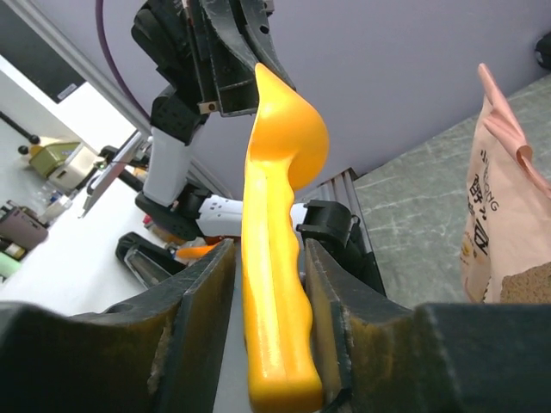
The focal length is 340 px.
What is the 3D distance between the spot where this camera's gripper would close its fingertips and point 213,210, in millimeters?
462

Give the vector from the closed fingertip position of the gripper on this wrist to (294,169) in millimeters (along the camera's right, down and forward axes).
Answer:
(12, -36, 17)

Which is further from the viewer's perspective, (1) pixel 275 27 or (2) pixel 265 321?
(1) pixel 275 27

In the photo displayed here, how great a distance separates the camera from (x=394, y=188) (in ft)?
2.29

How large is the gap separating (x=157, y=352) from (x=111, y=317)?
0.038 ft

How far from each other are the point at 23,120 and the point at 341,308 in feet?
11.13

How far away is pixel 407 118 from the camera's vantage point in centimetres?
74.9

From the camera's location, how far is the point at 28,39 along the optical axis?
692 millimetres

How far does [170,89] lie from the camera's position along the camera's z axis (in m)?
0.41

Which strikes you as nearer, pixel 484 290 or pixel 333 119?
pixel 484 290

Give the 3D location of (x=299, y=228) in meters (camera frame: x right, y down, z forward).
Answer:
(0.027, 0.037, 0.525)

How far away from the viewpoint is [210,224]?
591mm

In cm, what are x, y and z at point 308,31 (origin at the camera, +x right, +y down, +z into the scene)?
(5.2, -33.5, 64.8)

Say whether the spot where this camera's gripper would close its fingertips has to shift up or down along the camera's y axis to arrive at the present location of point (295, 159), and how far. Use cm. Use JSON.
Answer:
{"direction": "up", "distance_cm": 4.0}

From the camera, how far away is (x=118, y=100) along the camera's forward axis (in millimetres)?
664

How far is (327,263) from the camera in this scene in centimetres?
11.1

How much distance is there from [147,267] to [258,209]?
0.72 m

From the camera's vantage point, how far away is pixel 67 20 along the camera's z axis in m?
0.59

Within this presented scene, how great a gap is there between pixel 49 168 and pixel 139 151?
7.649 feet

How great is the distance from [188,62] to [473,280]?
15.03 inches

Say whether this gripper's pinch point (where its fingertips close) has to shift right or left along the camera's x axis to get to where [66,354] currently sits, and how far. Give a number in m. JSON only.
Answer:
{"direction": "left", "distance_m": 0.021}

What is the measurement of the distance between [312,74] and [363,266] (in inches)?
15.69

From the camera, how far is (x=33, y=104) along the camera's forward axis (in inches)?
103.40

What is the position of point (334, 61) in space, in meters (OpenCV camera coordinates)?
(0.106, -0.290, 0.681)

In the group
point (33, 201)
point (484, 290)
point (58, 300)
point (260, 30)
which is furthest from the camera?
point (33, 201)

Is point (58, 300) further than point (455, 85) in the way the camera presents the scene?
Yes

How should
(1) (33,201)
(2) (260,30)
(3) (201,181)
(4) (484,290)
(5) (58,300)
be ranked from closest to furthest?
1. (2) (260,30)
2. (4) (484,290)
3. (3) (201,181)
4. (5) (58,300)
5. (1) (33,201)
